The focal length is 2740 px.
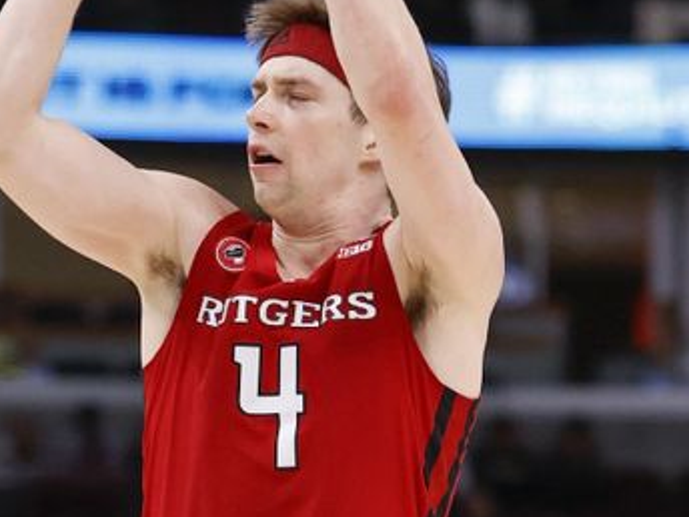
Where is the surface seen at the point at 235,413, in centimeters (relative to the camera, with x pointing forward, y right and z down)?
(509, -20, 29)

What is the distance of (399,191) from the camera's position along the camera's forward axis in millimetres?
4933

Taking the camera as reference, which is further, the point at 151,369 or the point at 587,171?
the point at 587,171

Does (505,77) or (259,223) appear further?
(505,77)

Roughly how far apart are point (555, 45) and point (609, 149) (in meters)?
1.23

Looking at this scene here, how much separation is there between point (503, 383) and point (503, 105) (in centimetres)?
277

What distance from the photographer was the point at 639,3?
27.9 metres

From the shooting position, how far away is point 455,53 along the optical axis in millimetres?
27184

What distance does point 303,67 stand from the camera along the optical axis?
517cm

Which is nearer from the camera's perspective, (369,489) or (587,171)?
(369,489)

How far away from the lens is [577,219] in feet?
98.7

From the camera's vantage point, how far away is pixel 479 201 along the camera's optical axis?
16.5 ft

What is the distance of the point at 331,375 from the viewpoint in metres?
5.09

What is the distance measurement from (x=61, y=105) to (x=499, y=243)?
22241 mm

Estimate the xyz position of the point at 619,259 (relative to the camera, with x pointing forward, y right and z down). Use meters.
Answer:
(30.03, 3.00, 0.01)

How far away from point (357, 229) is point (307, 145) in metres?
0.23

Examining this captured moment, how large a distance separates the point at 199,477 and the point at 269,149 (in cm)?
63

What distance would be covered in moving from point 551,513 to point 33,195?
60.8 feet

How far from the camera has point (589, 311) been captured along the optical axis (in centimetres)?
2967

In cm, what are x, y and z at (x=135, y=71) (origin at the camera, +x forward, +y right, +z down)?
(2710, -207, -185)

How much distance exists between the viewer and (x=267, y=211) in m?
5.25
